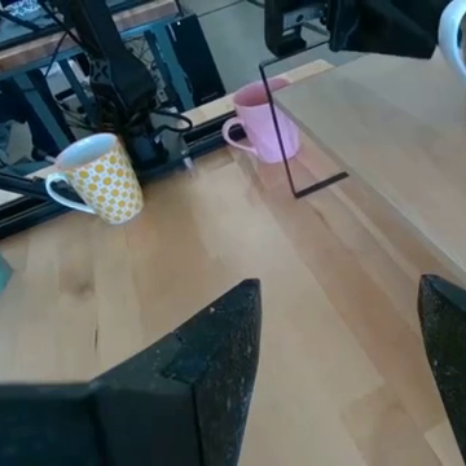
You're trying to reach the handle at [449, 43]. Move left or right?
Right
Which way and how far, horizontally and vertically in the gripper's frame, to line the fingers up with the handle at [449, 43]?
Right by 10.0 cm / up by 7.7 cm
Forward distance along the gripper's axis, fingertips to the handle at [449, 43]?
23.6 cm
